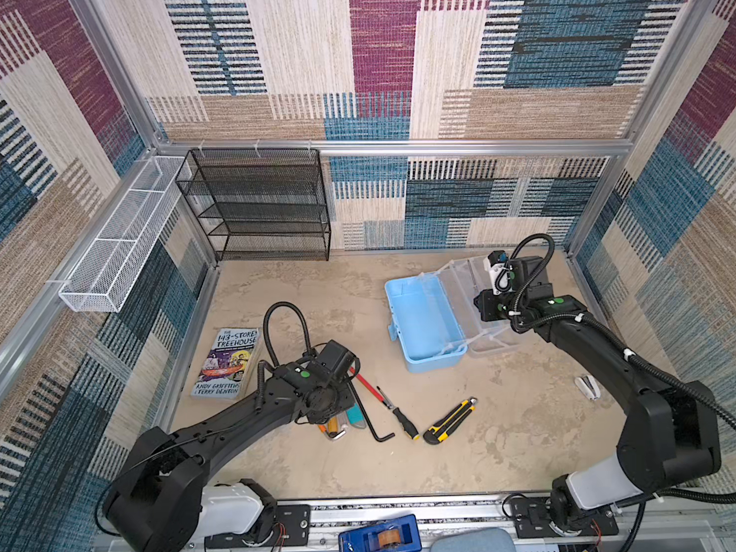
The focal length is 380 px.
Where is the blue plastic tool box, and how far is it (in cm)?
(425, 327), 105.0 cm
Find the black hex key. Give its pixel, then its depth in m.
(378, 438), 0.857 m
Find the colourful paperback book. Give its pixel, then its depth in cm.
(227, 365), 94.9 cm
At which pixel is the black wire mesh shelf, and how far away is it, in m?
(279, 213), 1.162 m
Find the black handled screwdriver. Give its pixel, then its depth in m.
(410, 428), 0.852 m
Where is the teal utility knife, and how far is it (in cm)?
(356, 417), 88.6 cm
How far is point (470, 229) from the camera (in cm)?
122.0
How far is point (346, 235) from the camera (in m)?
1.223
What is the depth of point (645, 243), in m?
0.937
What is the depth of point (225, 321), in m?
1.078
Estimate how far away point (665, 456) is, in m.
0.441
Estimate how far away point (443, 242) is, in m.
1.260
